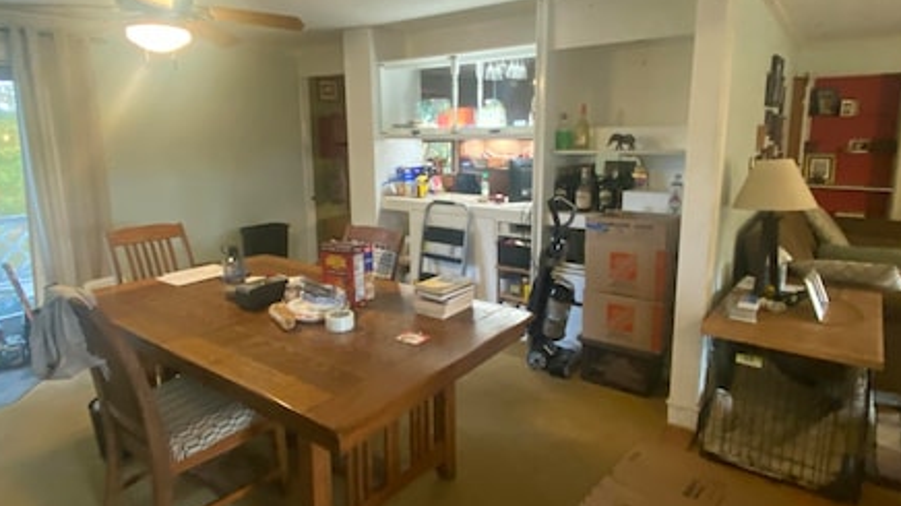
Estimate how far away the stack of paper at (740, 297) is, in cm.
248.5
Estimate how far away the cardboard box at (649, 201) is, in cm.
318.9
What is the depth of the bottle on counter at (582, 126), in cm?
353.1
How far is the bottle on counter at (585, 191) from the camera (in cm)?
341.4
